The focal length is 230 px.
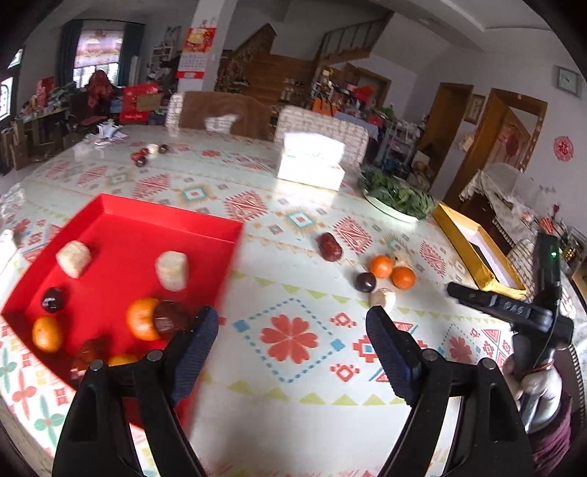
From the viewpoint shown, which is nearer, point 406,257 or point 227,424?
point 227,424

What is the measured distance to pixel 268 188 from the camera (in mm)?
419

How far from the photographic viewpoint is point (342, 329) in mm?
224

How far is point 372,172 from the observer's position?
522 millimetres

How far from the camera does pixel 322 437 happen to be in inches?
5.26

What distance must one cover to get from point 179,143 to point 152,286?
0.495 metres

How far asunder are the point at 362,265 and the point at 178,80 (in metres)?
2.792

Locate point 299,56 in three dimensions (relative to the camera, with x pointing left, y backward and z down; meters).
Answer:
(-0.134, -3.463, -3.980)

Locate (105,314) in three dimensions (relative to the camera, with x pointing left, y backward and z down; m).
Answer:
(0.179, -0.154, 0.065)

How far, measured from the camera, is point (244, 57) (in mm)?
2742

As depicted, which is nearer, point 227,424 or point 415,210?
point 227,424

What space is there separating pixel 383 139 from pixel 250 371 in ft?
14.172

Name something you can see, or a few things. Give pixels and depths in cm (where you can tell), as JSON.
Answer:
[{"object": "yellow box", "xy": [473, 246]}, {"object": "dark plum", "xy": [365, 281], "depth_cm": 26.2}, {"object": "white tissue box", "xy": [312, 161], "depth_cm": 44.3}, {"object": "red date", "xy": [329, 247], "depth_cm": 29.2}, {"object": "red tray", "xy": [121, 217], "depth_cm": 25.4}]

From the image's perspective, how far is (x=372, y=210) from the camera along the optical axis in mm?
470

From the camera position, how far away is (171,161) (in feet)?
1.397

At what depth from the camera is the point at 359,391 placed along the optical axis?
172 millimetres

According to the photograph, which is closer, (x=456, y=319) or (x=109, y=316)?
(x=109, y=316)

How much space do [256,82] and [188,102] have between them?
10.410 ft
